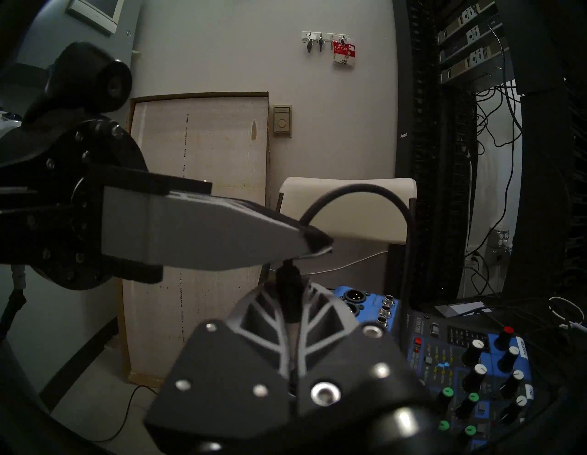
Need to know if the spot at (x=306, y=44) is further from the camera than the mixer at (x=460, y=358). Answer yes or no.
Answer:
yes
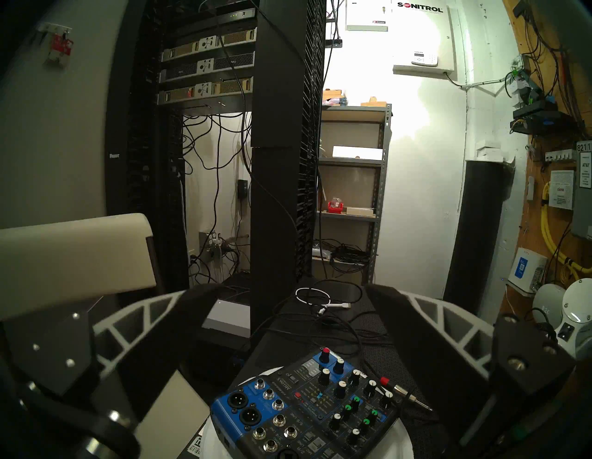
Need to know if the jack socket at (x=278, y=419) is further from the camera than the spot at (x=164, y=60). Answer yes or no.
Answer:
no
